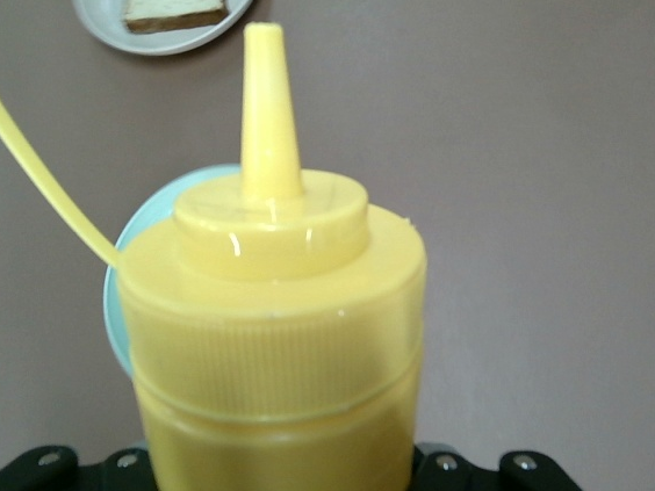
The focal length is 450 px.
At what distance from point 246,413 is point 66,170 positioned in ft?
1.469

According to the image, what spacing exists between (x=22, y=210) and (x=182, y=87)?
0.635ft

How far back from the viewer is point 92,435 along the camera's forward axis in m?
0.368

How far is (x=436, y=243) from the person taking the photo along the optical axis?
369 mm

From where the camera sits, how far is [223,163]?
0.413 metres

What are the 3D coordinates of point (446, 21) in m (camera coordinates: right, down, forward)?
(0.111, -0.209, 0.418)

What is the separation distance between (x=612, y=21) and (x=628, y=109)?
88 millimetres

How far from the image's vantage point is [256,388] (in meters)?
0.069

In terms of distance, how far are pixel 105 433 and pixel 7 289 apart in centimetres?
16.6

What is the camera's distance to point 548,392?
32.9 cm

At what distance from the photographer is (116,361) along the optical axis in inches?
15.00

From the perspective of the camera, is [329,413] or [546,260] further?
[546,260]

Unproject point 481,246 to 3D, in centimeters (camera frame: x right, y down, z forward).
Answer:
(12.5, 0.1, 36.3)

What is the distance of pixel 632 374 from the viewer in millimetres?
324

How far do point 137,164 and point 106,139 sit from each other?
0.046 meters

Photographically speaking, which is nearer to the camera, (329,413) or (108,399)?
(329,413)

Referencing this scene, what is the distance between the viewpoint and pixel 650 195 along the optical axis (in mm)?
354

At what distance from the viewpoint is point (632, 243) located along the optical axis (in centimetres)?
34.7

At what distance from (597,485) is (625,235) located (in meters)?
0.188

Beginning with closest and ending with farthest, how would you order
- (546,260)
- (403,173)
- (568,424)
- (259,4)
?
(568,424)
(546,260)
(403,173)
(259,4)

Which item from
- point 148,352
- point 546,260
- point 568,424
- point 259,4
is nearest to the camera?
point 148,352

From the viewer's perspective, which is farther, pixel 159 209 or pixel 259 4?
pixel 259 4

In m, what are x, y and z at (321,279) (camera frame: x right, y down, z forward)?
(-0.001, 0.006, 0.083)
